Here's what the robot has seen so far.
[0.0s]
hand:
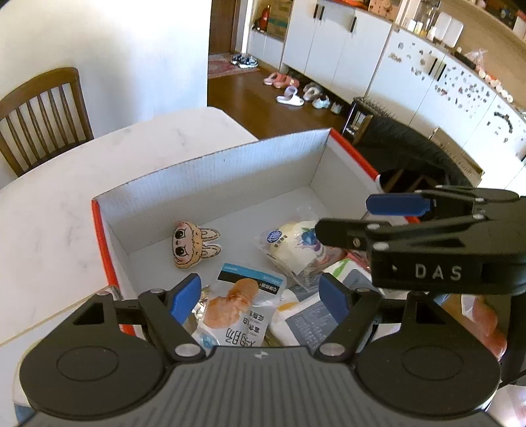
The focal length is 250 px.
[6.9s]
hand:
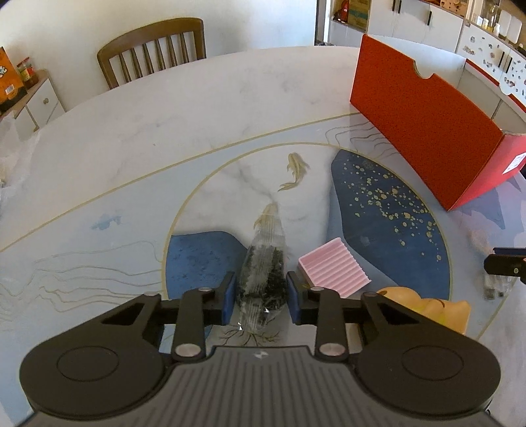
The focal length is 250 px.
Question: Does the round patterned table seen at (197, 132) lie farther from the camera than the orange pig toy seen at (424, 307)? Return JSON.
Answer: {"value": true}

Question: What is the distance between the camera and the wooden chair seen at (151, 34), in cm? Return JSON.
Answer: {"value_cm": 70.7}

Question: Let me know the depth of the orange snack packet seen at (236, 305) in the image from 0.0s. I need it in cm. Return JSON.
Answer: {"value_cm": 20.3}

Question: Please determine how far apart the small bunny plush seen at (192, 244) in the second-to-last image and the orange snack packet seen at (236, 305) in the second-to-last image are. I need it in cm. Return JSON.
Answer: {"value_cm": 8.7}

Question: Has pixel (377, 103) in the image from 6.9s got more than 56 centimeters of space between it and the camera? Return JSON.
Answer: {"value": false}

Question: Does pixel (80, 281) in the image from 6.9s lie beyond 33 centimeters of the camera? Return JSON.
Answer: {"value": false}

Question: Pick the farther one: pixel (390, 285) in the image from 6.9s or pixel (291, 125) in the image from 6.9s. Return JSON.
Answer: {"value": "pixel (291, 125) in the image from 6.9s"}

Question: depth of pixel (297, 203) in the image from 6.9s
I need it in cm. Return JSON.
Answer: {"value_cm": 21.1}

